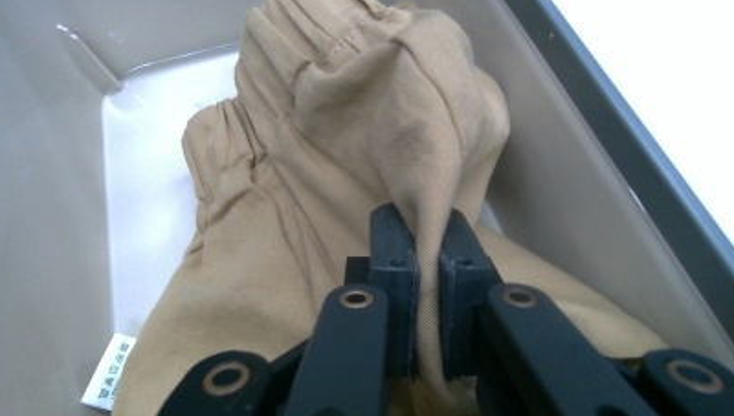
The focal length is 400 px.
Measure the straight-line distance from the point at (x=233, y=87) to the crumpled tan garment @ (x=349, y=158). [cm] Answer: 12.6
what depth is the crumpled tan garment @ (x=349, y=158) at
[cm] Answer: 13.0
What distance separates the point at (x=645, y=37) from the camera in cm? Answer: 23.4
I'm trying to figure out how much farther back the point at (x=233, y=87) is than the point at (x=536, y=112). Any idea in cm? Answer: 9.5
Is the point at (x=342, y=33) further back in the scene than the point at (x=134, y=251)? (Y/N) Answer: N
Report the point-to-point distance between the point at (x=342, y=178) and the point at (x=536, y=112). [cm] Answer: 6.7
